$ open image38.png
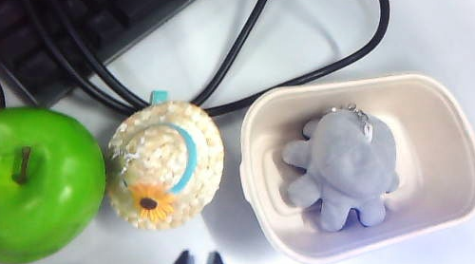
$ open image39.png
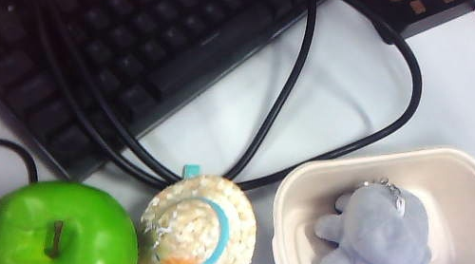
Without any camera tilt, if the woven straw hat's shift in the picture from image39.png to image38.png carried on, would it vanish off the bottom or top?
top

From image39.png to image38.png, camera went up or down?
down

